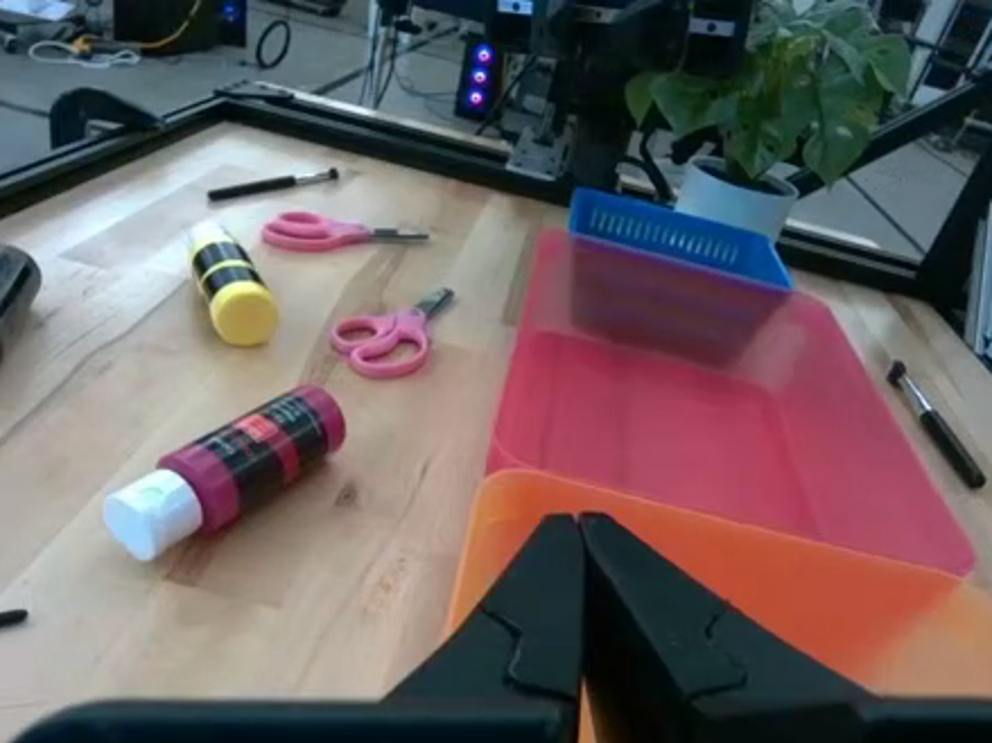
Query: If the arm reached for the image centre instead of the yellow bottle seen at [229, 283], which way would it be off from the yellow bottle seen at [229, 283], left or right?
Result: right
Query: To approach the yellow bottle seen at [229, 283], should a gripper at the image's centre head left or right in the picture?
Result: left
